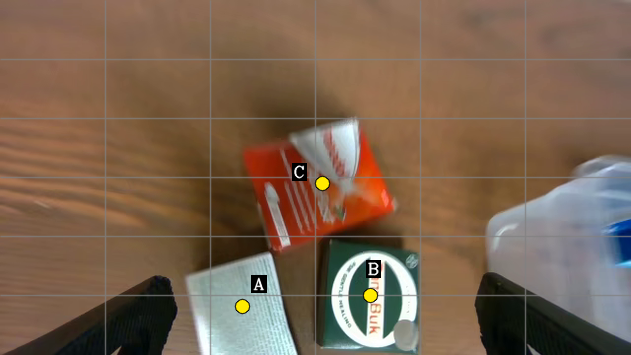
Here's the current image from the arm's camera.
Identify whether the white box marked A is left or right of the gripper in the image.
Left.
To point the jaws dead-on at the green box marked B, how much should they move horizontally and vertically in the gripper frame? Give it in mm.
Right: 32 millimetres and down: 79 millimetres.
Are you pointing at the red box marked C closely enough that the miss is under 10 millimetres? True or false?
False.
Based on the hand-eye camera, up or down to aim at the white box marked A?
Down.
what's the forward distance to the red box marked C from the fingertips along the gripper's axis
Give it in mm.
Around 113 millimetres.
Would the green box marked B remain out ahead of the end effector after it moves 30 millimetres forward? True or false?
True.
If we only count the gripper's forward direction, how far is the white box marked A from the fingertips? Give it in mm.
Around 58 millimetres.
